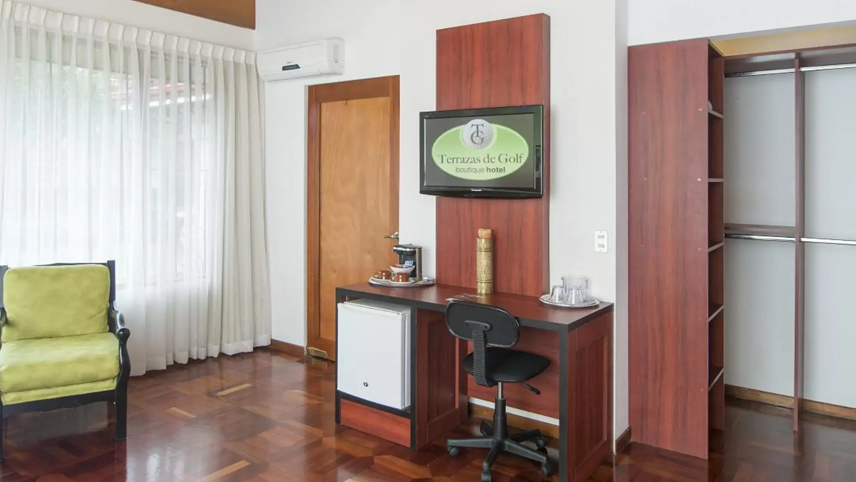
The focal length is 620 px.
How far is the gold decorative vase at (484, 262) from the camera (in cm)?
366.0
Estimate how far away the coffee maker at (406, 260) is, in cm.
403.5
